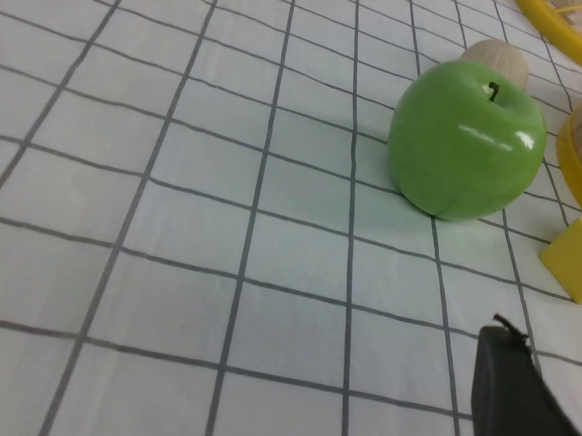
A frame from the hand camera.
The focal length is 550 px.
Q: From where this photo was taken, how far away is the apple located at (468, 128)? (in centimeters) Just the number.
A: 26
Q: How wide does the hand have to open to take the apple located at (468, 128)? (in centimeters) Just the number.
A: 8
